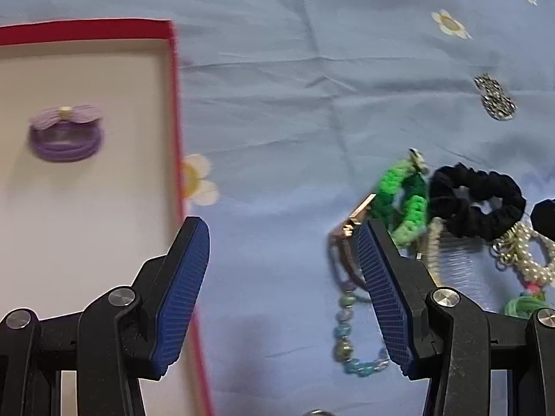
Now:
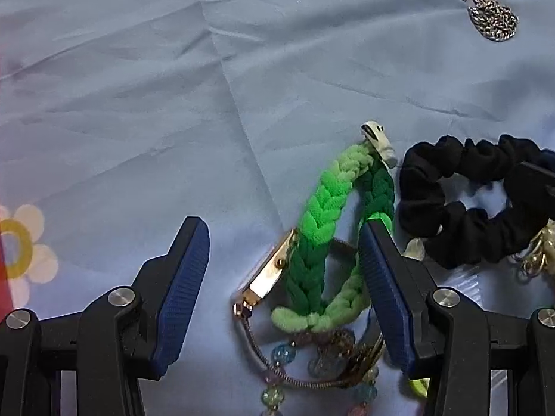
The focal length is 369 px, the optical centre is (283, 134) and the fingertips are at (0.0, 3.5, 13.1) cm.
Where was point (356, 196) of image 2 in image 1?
[402, 191]
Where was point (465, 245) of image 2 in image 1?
[469, 223]
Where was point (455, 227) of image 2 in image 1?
[462, 215]
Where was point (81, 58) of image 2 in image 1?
[238, 72]
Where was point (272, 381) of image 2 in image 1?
[348, 290]
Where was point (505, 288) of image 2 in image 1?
[489, 273]
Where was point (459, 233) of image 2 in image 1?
[465, 218]
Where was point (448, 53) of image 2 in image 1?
[465, 121]
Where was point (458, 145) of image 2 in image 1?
[465, 169]
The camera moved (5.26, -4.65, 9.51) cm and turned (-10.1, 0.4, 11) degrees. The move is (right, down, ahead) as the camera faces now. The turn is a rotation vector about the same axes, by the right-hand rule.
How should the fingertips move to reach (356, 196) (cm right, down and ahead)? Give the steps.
In image 1: (402, 191)
Lens distortion: small
With the camera's turn undone = (402, 191) rotated by (10.1, -0.4, -11) degrees = (401, 103)
Disparity in y = 103 - 196 = -93 px
Pixels from centre = 103 - 134 = -31 px
Depth = (focal length * move down - pixels from centre * move ahead) / disparity = (369 * (-4.65) - (-31) * 9.51) / (-93) = (-1715.85 - (-294.81)) / (-93) = -1421.04 / (-93) = 15.3 cm
Right of the camera = (x - centre x) * depth / focal length = (356 - 283) * 15.3 / 369 = 3.0 cm
Down from the camera = (y - centre y) * depth / focal length = (196 - 134) * 15.3 / 369 = 2.6 cm
Offset = (right, down, depth) - fingertips = (3.0, 2.6, 15.3) - (0.0, 3.5, 13.1) = (3.0, -0.9, 2.2) cm
Would closing now pinch that exact spot? no
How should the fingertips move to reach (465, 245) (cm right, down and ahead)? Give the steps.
In image 1: (469, 223)
Lens distortion: large, but it mostly cancels out here
With the camera's turn undone = (469, 223) rotated by (10.1, -0.4, -11) degrees = (470, 121)
Disparity in y = 121 - 245 = -124 px
Pixels from centre = 121 - 134 = -13 px
Depth = (focal length * move down - pixels from centre * move ahead) / disparity = (369 * (-4.65) - (-13) * 9.51) / (-124) = (-1715.85 - (-123.63)) / (-124) = -1592.22 / (-124) = 12.8 cm
Right of the camera: about 7.1 cm
Down from the camera: about 4.4 cm
Offset = (right, down, depth) - fingertips = (7.1, 4.4, 12.8) - (0.0, 3.5, 13.1) = (7.1, 0.9, -0.3) cm
Would closing now pinch that exact spot? no
